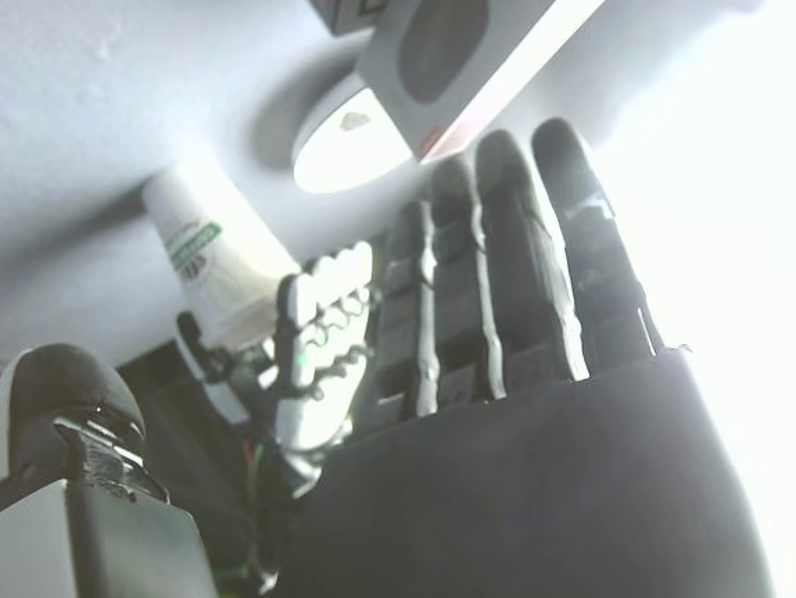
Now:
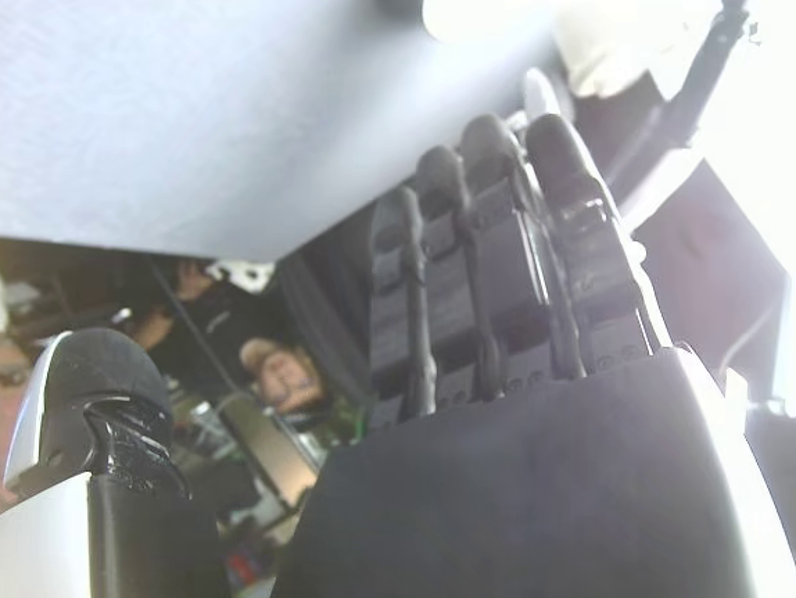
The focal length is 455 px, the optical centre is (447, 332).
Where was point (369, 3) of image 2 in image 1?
[248, 156]
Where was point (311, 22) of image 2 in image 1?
[191, 168]
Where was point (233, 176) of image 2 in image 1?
[87, 288]
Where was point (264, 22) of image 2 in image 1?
[144, 166]
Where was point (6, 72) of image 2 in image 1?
out of view
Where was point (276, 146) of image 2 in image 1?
[139, 261]
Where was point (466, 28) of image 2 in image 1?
[335, 181]
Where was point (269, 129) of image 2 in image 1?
[135, 247]
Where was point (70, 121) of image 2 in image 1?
out of view
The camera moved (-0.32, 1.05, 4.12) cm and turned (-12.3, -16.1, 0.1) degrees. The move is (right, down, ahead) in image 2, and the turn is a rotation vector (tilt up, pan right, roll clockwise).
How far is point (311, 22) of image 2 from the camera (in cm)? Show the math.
Match in image 1: (191, 168)
Lens distortion: small
Corrected for the turn = (191, 168) rotated by (12.3, 16.1, -0.1) degrees = (323, 73)
Shift in y = 73 − 22 = 51 px
Pixels from centre = 73 − 332 = -259 px
Depth = (focal length × move down − pixels from centre × move ahead) / shift = (455 × 1.05 − (-259) × 4.12) / 51 = (477.75 − (-1067.08)) / 51 = 1544.83 / 51 = 30.3 cm
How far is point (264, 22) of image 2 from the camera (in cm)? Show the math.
Match in image 1: (144, 166)
Lens distortion: small
Corrected for the turn = (144, 166) rotated by (12.3, 16.1, -0.1) degrees = (283, 77)
Shift in y = 77 − 22 = 55 px
Pixels from centre = 77 − 332 = -255 px
Depth = (focal length × move down − pixels from centre × move ahead) / shift = (455 × 1.05 − (-255) × 4.12) / 55 = (477.75 − (-1050.6)) / 55 = 1528.35 / 55 = 27.8 cm
